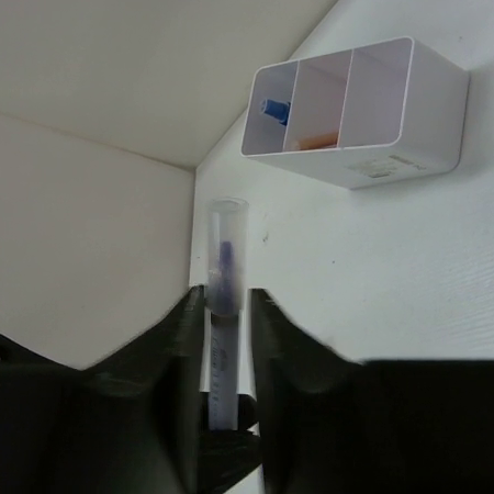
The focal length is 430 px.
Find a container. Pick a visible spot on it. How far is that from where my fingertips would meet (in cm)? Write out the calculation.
Where the fingertips would meet: pixel (226, 298), depth: about 14.9 cm
Container: pixel (406, 130), depth: about 33.2 cm
Ahead = object depth - fingertip depth = 33.2 - 14.9 = 18.3 cm
Right of the fingertips: about 13.9 cm
Down from the fingertips: about -10.4 cm
Distance = sqrt(ahead^2 + right^2 + down^2) = sqrt(18.3^2 + 13.9^2 + (-10.4)^2) = 25.2 cm
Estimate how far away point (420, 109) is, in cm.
33.8
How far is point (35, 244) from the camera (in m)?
0.753
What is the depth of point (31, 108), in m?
0.787
